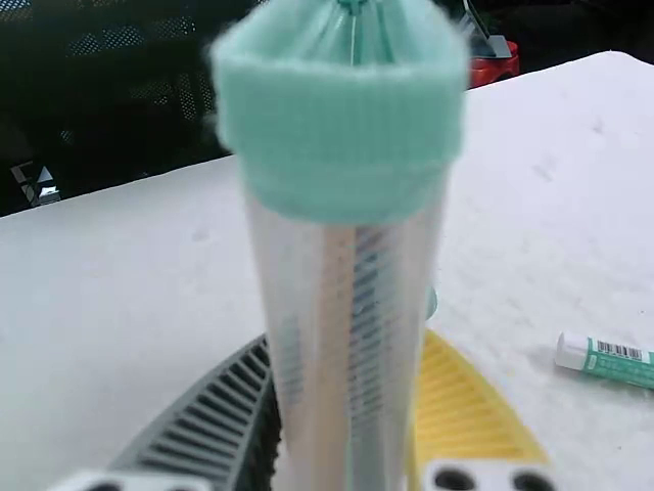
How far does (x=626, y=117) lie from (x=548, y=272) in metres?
0.29

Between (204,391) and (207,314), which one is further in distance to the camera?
(207,314)

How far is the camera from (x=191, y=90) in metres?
0.59

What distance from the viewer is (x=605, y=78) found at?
0.60 meters

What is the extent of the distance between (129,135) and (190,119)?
0.271ft

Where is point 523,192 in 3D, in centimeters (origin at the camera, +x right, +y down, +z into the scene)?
(17.6, -4.8, 41.7)

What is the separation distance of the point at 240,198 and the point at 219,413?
0.37 meters

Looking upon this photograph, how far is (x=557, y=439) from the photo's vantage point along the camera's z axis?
244 millimetres

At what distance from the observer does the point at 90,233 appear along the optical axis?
1.378 feet

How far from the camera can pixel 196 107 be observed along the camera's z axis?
0.61 meters

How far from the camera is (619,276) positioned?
0.33 metres

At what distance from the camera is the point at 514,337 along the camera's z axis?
0.974 ft

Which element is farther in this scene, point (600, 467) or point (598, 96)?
point (598, 96)

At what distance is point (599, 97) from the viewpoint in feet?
1.83

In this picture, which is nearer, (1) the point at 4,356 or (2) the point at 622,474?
(2) the point at 622,474

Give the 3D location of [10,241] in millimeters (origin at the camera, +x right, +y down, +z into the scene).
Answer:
(-287, -4, 418)

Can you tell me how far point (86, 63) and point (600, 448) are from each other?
0.60 m

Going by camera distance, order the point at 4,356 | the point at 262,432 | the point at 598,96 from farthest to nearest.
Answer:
the point at 598,96
the point at 4,356
the point at 262,432

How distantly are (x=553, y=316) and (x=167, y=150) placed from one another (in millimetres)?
536

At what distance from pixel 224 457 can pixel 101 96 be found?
1.939ft

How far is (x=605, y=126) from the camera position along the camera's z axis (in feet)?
1.64

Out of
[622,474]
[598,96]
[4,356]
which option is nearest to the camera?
[622,474]

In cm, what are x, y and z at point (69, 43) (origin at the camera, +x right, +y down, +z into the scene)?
(-28.0, -22.0, 50.1)
